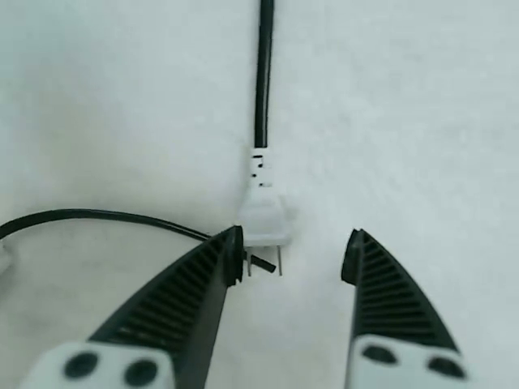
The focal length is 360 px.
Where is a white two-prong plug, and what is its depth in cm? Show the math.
Pixel: (262, 218)
Opposite edges: (239, 217), (283, 208)
Span in pixels = √((283 − 239)² + (217 − 208)²) = 45 px
True span ≈ 1.9 cm
Distance = focal length × true span / span in pixels = 360 × 1.9 / 45 = 15.2 cm
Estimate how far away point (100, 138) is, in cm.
14.9
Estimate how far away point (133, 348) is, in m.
0.077
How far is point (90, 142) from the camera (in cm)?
15.0
